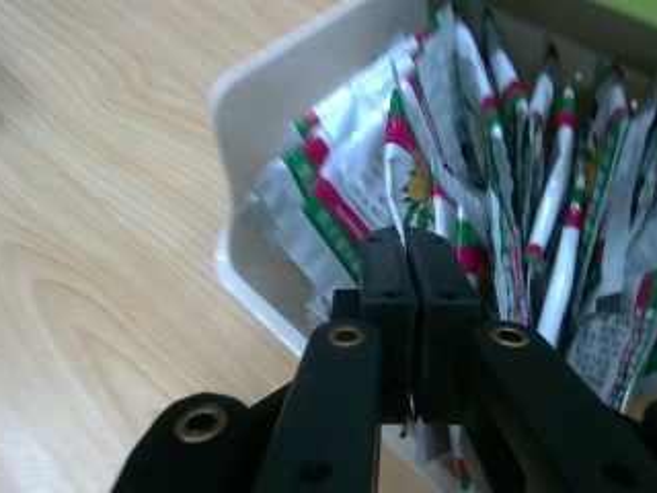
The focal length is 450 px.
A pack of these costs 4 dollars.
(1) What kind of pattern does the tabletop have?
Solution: It has a light, wavy wood grain pattern.
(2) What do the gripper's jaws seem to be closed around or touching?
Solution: A small packet
(3) dist the sachets at column 495, row 206 to the white tray at column 261, row 124 (cm)? Answer in JSON.
Solution: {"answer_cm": 7.3}
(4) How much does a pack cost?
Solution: A pack costs 4 dollars.
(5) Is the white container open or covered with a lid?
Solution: Open
(6) Which is closest to the camera between the spot at pixel column 52, row 418 and the sachets at column 495, row 206? Answer in JSON.
Solution: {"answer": "sachets at column 495, row 206"}
(7) If I'm looking through this camera, how far away is the white rectangular plastic box at column 276, row 97 (cm)? Answer in JSON.
Solution: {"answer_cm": 13.0}
(8) Which one's nearer, the white tray at column 261, row 124 or the spot at pixel column 163, row 120? Answer in JSON.
Solution: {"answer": "white tray at column 261, row 124"}
